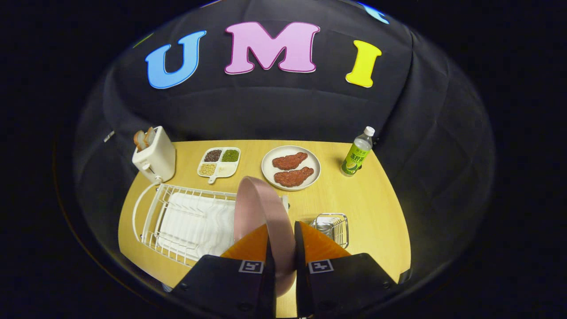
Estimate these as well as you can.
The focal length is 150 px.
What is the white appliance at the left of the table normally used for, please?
Toasting bread
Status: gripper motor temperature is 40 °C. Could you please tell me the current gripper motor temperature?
The gripper motor temperature is 40 °C.
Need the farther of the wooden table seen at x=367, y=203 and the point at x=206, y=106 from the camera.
the point at x=206, y=106
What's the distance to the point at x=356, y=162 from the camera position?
42.0 centimetres
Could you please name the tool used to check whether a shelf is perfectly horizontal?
A spirit level
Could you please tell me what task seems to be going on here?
The gripper seems to be moving a pink plate-like item near the white wire rack.
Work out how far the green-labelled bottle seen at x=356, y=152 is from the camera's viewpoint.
39.7 centimetres
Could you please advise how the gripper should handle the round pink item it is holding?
Keep a firm but gentle grip on it so that it neither slips nor cracks.
